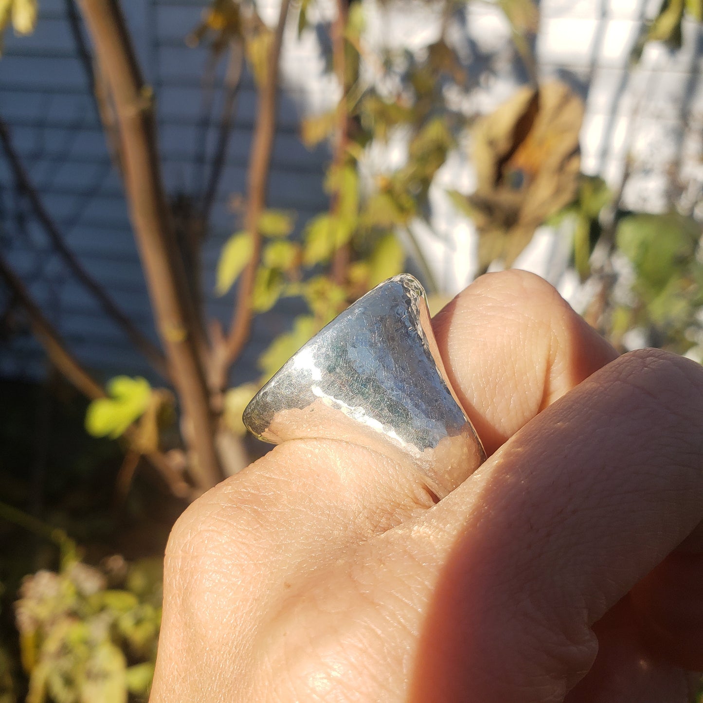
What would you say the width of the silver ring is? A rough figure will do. 2cm
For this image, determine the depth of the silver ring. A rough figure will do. 9cm
